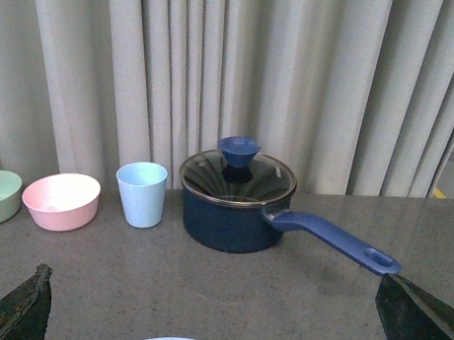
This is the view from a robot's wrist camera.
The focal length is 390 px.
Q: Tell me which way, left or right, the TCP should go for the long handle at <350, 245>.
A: Right.
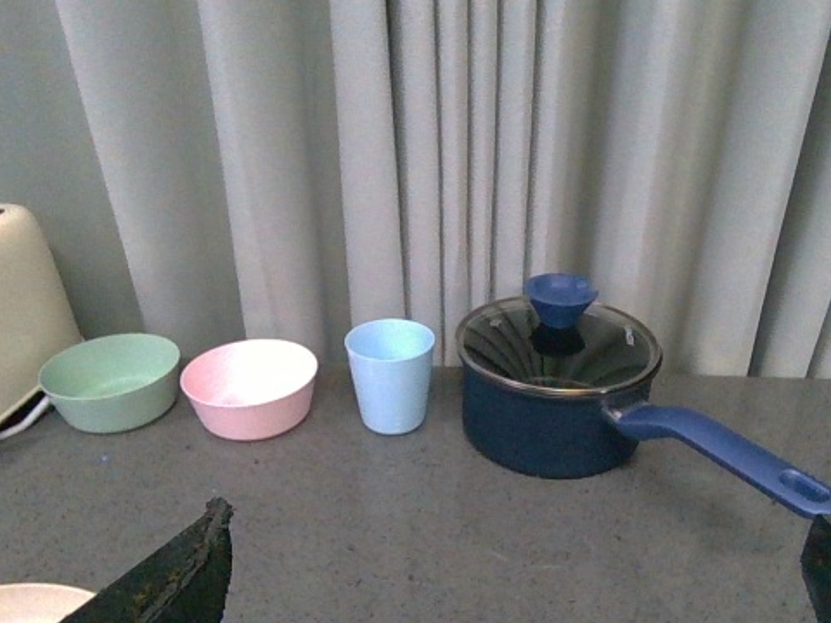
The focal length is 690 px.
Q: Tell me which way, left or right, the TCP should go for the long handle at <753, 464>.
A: Right.
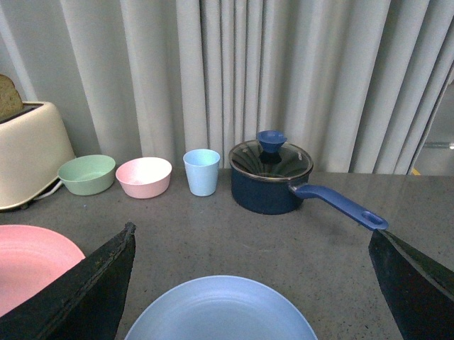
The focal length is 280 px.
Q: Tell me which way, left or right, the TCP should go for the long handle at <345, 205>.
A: Right.
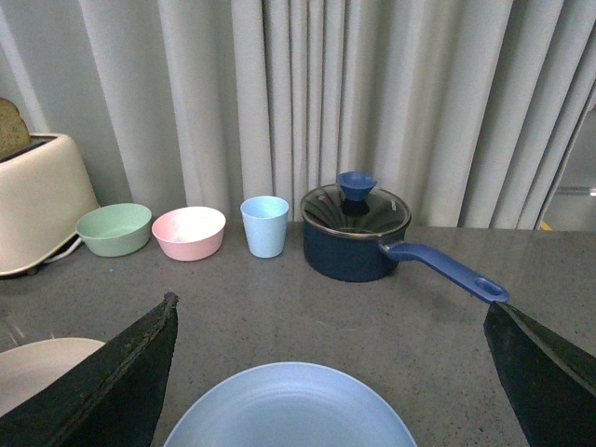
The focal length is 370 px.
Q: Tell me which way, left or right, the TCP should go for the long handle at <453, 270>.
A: Right.
